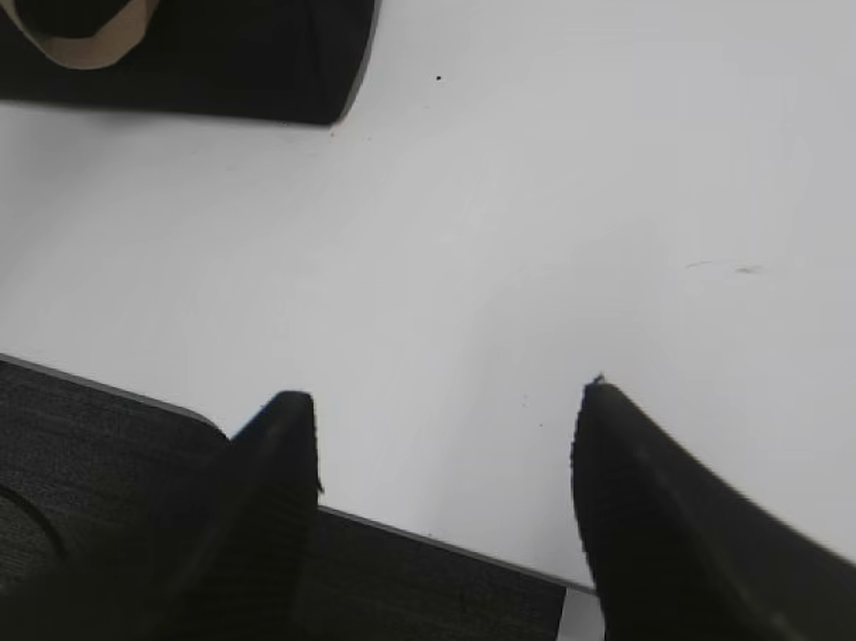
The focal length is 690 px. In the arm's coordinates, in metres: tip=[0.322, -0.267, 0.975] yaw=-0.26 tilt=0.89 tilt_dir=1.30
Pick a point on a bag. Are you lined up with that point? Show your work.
Bag: at (86, 28)
Going straight down, the gripper lands at: (433, 624)
Error right in the picture ≈ -0.184 m
Error up in the picture ≈ 0.266 m
Picture right, in the arm's axes = (cos(yaw), sin(yaw)) = (cos(-0.26), sin(-0.26)) = (0.966, -0.257)
Picture up, in the arm's axes = (-sin(yaw), cos(yaw)) = (0.257, 0.966)
Move = error right × picture right + error up × picture up = -0.184 × (0.966, -0.257) + 0.266 × (0.257, 0.966) = (-0.109, 0.304) m
Goal = tip + move = (0.322, -0.267) + (-0.109, 0.304) = (0.213, 0.037) m
Length of the move = √((-0.109)² + 0.304²) = 0.323 m
Lined up (within 0.02 m)? 0.323 ≥ 0.02, so no
